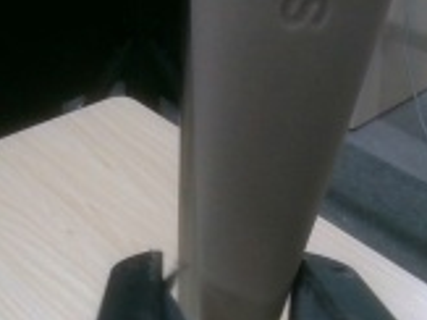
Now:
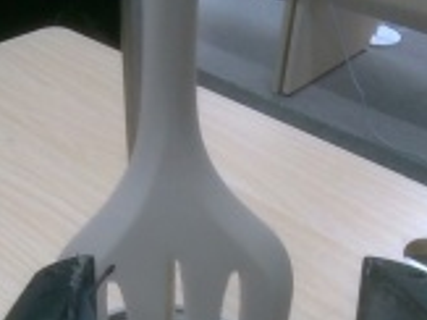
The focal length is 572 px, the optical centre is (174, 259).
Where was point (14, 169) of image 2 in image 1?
[71, 266]
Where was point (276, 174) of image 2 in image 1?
hidden
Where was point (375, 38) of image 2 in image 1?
out of view
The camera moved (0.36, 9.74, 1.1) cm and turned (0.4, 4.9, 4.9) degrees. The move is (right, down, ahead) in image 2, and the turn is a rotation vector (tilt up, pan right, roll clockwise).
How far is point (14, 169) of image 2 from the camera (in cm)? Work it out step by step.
Match in image 1: (71, 266)
Lens distortion: small
Corrected for the turn = (71, 266) rotated by (-0.4, -4.9, -4.9) degrees = (21, 281)
Shift in y = 281 - 169 = 112 px
Pixels from centre = 281 - 259 = 22 px
Depth = (focal length × move down - pixels from centre × move ahead) / shift = (572 × 9.74 - 22 × 1.1) / 112 = (5571.28 - 24.2) / 112 = 5547.08 / 112 = 49.5 cm
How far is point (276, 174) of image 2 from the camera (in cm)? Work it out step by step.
Match in image 1: hidden, so can't triangulate
Estimated depth ≈ 50.0 cm
